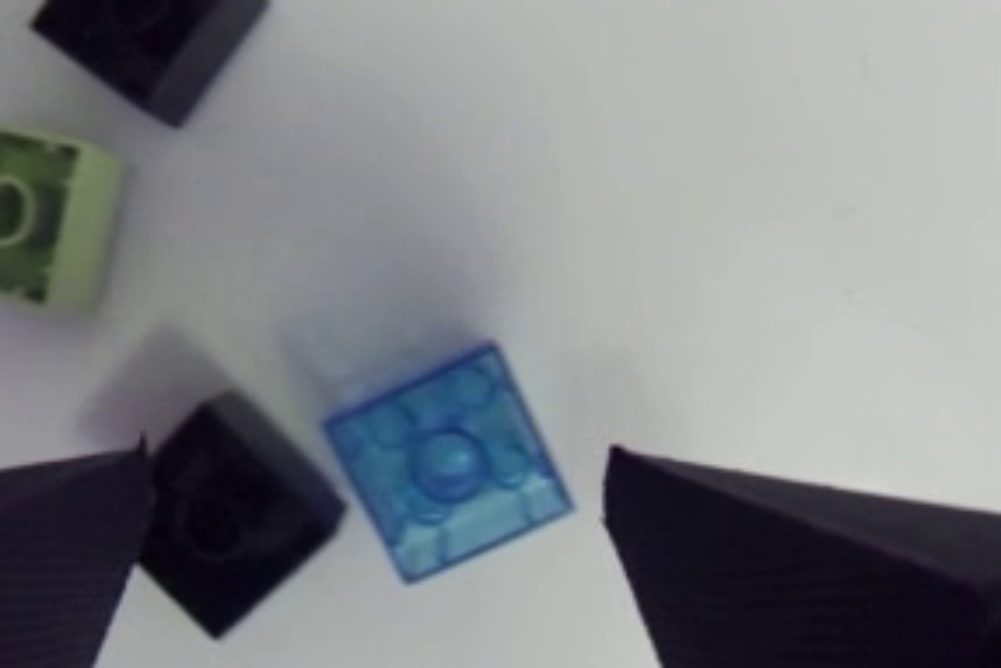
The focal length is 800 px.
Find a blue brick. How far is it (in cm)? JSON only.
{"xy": [439, 445], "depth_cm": 12.9}
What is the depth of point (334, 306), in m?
0.15
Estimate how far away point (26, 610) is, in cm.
7.4
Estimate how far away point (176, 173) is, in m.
0.15
